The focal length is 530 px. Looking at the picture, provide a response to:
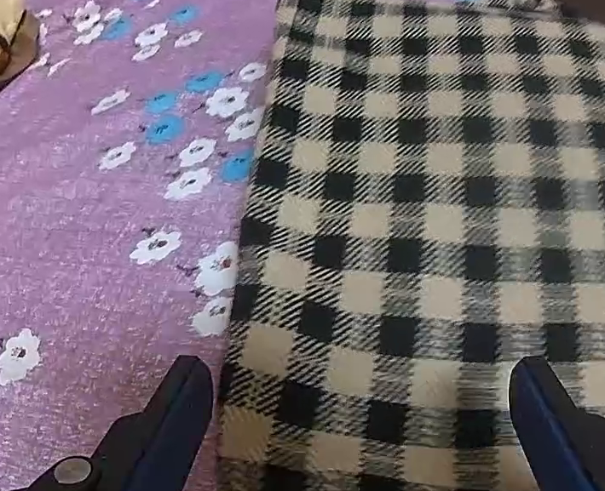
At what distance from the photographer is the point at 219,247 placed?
22.0cm

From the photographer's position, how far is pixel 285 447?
0.14 m

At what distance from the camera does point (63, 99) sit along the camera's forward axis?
317mm

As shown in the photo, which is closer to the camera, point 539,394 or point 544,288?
point 539,394

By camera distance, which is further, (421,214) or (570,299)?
(421,214)

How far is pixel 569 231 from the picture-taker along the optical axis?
0.17 m

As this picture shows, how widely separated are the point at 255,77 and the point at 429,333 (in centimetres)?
19.8

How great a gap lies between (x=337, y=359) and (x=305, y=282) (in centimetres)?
2.8

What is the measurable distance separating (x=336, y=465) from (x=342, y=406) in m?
0.02

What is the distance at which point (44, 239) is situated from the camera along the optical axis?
0.780 feet

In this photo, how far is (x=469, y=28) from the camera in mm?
223

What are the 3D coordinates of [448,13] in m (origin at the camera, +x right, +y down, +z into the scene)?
(0.070, -0.115, 0.233)

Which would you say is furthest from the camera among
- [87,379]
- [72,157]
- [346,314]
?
[72,157]

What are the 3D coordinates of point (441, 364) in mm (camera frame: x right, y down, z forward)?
(41, 36, 152)

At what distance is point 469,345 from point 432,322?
0.01 m

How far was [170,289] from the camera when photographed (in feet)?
0.69

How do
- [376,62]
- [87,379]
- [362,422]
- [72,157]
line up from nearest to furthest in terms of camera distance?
[362,422] < [87,379] < [376,62] < [72,157]

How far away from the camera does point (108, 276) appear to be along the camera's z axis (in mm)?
218

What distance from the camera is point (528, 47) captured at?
210mm

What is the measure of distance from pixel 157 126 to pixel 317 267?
155mm

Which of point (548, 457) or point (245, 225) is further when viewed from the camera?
point (245, 225)

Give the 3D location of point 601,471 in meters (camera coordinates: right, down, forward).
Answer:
(0.047, 0.038, 0.069)

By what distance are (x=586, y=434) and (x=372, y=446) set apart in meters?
0.07
